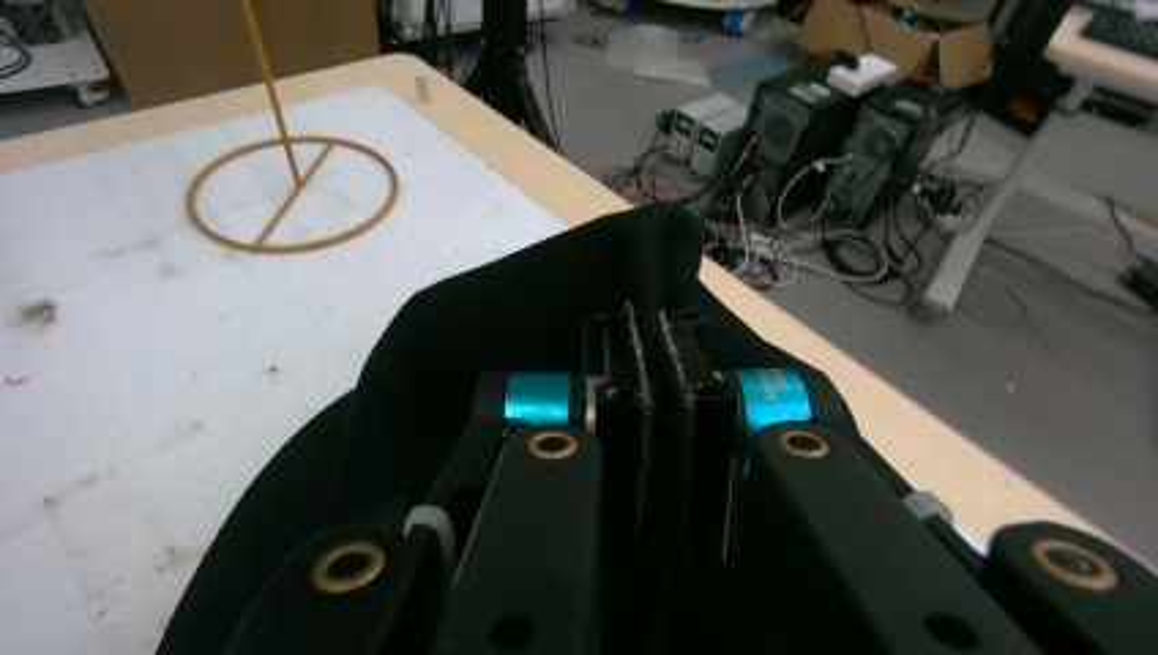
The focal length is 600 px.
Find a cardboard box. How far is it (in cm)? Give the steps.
Position in the image: (883, 28)
Edge pixels: (802, 30), (990, 48)
Span in pixels = √((990 − 802)² + (48 − 30)²) = 189 px
Real span ≈ 68.3 cm
Distance from the camera = focal length × real span ÷ span in pixels = 600 × 68.3 ÷ 189 = 216.8 cm
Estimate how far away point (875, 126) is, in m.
1.502
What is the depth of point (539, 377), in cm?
9.1
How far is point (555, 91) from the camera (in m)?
2.116
